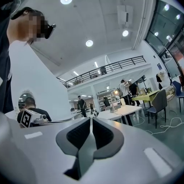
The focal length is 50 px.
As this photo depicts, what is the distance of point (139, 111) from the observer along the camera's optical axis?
6.240 feet

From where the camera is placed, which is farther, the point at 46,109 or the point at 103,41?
the point at 103,41

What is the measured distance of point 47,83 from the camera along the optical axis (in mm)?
1565

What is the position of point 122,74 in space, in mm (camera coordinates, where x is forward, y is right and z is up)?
(3507, 2174, 1241)

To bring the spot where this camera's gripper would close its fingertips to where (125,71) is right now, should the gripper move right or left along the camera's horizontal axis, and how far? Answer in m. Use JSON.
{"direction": "right", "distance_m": 2.444}

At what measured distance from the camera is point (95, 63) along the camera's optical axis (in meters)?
5.896

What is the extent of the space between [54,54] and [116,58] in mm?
5550

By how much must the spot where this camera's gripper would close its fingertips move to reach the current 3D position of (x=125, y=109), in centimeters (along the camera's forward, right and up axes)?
(71.6, 57.9, -25.5)

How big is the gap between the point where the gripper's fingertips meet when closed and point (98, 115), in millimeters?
1030

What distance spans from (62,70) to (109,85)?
5265 mm

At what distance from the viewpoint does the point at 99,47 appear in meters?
4.095

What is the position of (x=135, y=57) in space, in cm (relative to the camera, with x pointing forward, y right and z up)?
(345.4, 370.4, 291.1)

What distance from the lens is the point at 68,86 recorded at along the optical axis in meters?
5.326

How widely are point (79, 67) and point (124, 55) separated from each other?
4857mm

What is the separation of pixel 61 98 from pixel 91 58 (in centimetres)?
426.3

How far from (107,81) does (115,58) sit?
223.2cm

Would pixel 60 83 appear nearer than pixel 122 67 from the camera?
Yes

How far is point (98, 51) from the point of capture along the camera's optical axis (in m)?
4.214

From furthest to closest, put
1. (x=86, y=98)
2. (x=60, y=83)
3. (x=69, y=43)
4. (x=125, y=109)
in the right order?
(x=86, y=98) → (x=69, y=43) → (x=60, y=83) → (x=125, y=109)

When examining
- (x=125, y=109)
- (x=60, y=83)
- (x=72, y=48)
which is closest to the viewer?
(x=125, y=109)

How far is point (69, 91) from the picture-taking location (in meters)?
4.517

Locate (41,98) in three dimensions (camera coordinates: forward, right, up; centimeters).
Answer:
(121.9, -145.0, -18.7)

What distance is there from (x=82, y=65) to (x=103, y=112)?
5.963 metres

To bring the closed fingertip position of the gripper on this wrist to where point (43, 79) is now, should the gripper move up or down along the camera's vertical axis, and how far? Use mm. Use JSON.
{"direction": "up", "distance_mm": 446}

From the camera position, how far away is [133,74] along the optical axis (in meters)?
3.908

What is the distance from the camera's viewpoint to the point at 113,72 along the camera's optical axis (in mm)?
3608

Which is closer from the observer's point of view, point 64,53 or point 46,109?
point 46,109
